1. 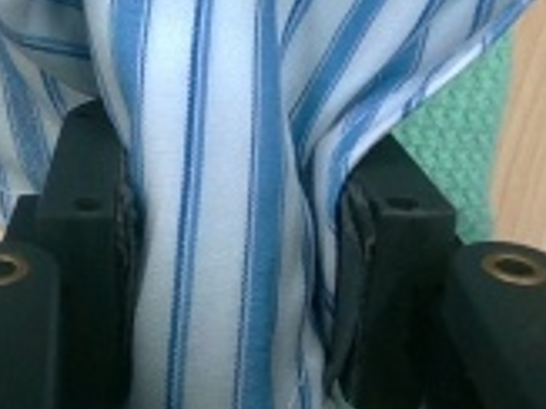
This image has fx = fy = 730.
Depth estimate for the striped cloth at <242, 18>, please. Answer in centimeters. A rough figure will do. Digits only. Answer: 8
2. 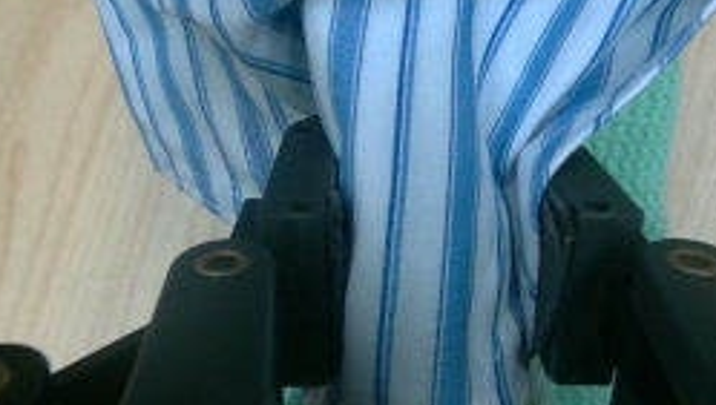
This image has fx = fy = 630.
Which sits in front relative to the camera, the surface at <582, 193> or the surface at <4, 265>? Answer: surface at <582, 193>
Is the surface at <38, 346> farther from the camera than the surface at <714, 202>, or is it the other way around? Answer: surface at <38, 346>
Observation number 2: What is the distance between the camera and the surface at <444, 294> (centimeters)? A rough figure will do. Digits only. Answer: 9
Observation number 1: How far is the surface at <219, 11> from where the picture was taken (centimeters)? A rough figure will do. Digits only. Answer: 8
